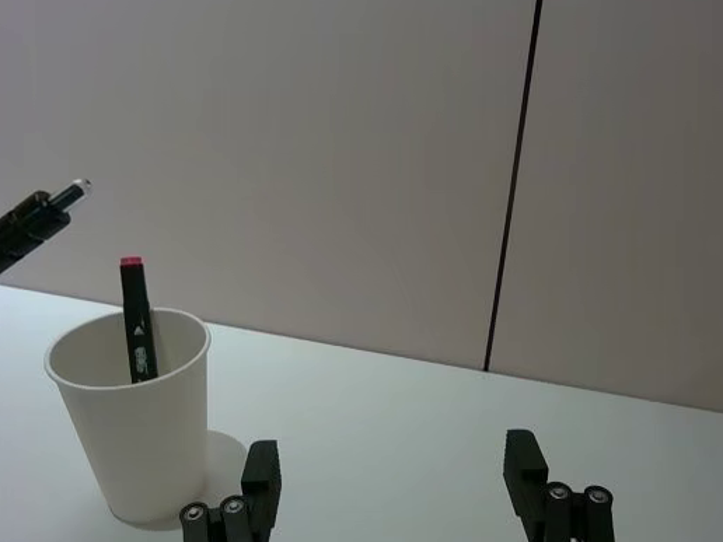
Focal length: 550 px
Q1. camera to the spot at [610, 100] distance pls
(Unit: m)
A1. Depth: 0.385 m.

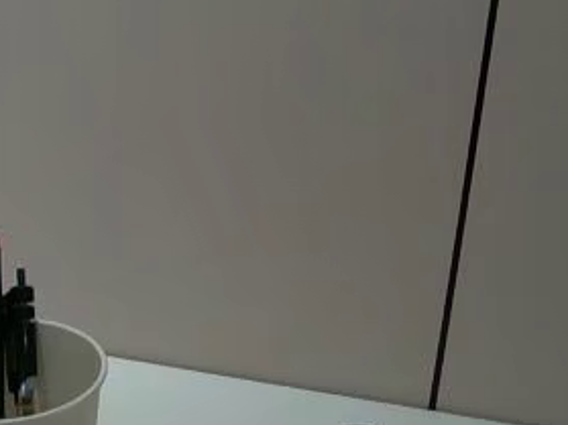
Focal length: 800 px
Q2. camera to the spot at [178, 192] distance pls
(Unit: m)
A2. Depth: 0.521 m.

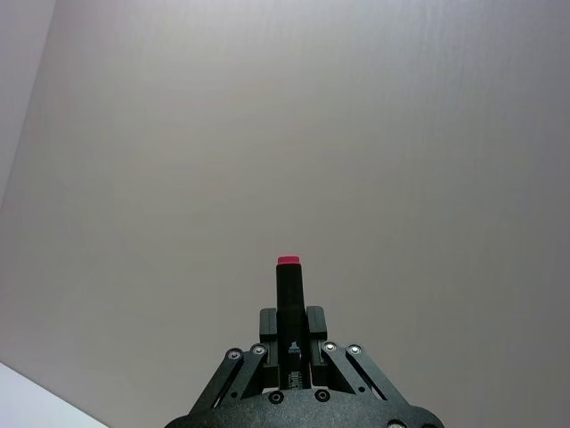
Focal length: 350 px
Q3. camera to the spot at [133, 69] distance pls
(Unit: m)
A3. Depth: 0.582 m.

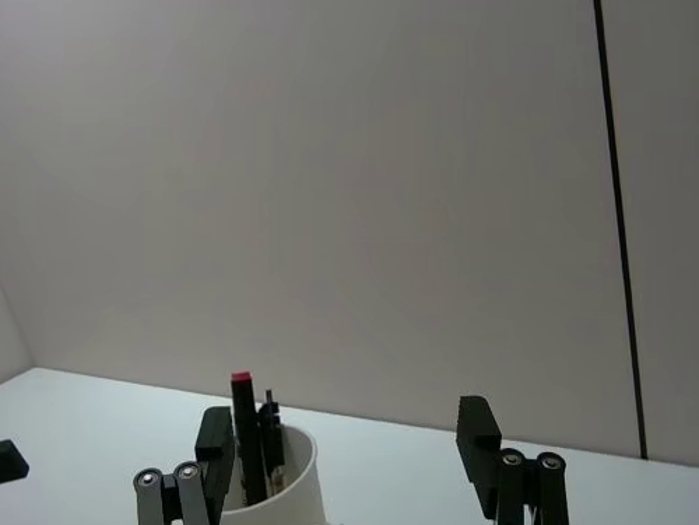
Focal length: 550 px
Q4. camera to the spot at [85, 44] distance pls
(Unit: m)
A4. Depth: 0.584 m.

